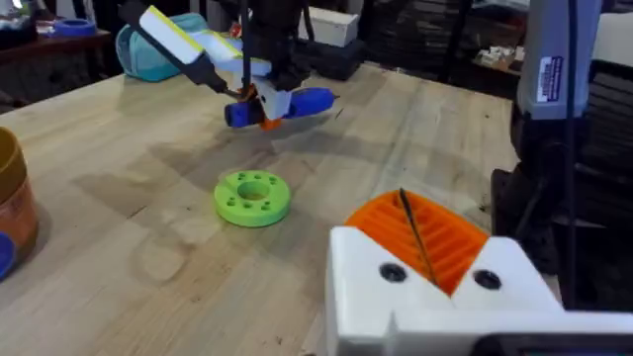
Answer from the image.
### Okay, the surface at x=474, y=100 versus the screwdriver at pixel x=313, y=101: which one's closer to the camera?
the screwdriver at pixel x=313, y=101

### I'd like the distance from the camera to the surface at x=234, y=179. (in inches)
17.4 inches

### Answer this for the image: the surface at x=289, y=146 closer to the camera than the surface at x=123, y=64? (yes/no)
yes

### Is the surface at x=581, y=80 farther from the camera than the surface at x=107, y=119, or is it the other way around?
the surface at x=107, y=119

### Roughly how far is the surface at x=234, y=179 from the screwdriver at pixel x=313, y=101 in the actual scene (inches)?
9.0 inches

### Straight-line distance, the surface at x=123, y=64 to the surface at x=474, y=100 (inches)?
29.7 inches

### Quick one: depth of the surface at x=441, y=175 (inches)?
21.7 inches

